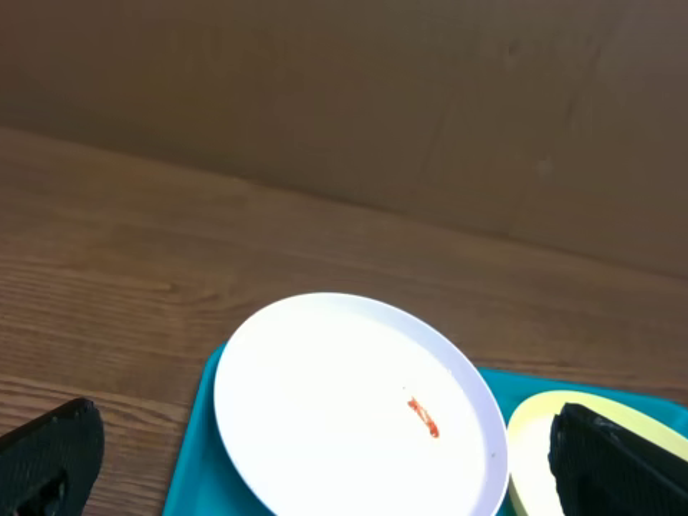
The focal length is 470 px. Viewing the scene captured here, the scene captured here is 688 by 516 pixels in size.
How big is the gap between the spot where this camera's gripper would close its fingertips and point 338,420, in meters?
0.21

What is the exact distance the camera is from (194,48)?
0.53m

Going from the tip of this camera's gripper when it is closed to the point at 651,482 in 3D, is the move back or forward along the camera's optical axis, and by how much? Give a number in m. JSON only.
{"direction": "back", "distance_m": 0.026}

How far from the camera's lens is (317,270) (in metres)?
0.46

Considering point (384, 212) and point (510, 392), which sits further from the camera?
point (384, 212)

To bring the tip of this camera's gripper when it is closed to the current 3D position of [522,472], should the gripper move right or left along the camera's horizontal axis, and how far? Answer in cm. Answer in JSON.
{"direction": "right", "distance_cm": 11.9}

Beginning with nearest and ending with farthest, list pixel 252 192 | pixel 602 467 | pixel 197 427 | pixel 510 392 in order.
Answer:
pixel 602 467 → pixel 197 427 → pixel 510 392 → pixel 252 192

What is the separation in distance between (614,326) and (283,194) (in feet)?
1.34

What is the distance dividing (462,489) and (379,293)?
0.20 m

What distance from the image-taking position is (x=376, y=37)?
0.52 meters

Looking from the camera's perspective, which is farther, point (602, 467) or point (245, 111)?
point (245, 111)

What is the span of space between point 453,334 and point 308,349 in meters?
0.15

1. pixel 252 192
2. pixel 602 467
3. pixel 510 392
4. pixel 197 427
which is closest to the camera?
pixel 602 467

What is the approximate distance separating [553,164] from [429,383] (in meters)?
0.41

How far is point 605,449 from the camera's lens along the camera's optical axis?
79 mm

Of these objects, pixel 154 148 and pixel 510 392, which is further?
pixel 154 148

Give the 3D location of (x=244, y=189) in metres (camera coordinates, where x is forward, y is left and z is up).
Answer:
(0.567, 0.123, 0.083)

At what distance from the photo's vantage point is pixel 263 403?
0.28 metres

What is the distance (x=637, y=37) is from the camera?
0.53m

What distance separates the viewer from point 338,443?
27.8 centimetres

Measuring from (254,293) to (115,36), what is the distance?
14.34 inches

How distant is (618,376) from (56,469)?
0.47 m

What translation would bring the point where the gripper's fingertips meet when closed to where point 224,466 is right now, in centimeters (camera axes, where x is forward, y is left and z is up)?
(15.8, 6.2, -8.1)

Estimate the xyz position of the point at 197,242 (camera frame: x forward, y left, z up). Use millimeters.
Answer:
(441, 141, 14)

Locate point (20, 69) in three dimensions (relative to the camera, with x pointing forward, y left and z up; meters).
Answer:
(0.546, 0.392, 0.229)

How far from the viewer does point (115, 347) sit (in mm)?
308

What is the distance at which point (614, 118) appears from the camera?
57.7 centimetres
